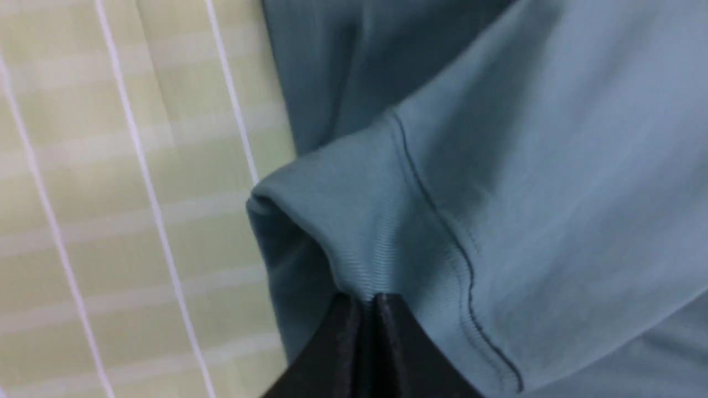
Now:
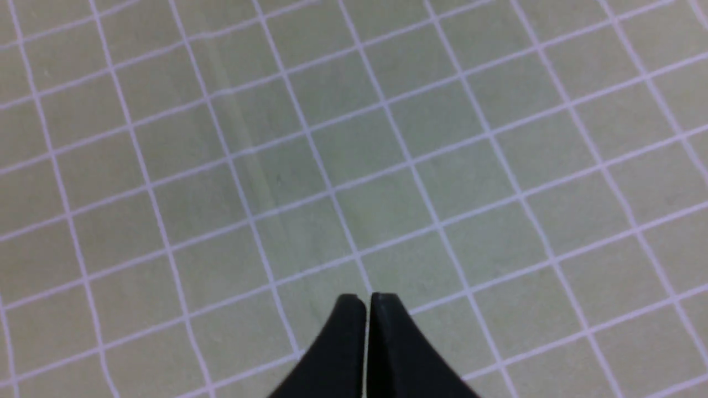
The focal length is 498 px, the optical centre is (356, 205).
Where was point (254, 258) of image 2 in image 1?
out of view
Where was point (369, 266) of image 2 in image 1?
out of view
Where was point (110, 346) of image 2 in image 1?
out of view
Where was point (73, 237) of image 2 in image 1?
out of view
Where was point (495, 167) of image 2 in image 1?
out of view
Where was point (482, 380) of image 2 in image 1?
out of view
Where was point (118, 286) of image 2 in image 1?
out of view
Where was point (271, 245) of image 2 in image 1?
out of view
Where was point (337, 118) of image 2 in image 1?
out of view
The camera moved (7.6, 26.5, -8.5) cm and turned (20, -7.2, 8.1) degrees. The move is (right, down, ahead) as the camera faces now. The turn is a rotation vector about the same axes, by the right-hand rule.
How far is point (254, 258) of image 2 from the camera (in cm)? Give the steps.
In image 1: out of view, so can't triangulate
Depth by eye: about 26.9 cm
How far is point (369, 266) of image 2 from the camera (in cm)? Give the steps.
In image 1: out of view, so can't triangulate
Depth by eye: about 26.5 cm
